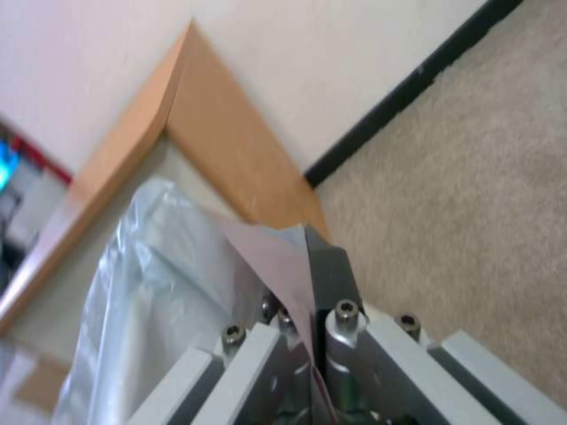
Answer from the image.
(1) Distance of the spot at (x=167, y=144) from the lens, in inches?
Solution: 12.8 in
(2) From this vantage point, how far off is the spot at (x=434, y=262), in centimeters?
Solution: 53.7 cm
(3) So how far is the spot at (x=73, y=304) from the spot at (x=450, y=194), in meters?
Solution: 0.683 m
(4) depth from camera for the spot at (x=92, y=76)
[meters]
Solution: 0.612 m
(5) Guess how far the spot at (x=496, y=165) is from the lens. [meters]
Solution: 0.549 m
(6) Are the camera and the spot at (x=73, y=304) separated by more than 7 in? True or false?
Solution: True
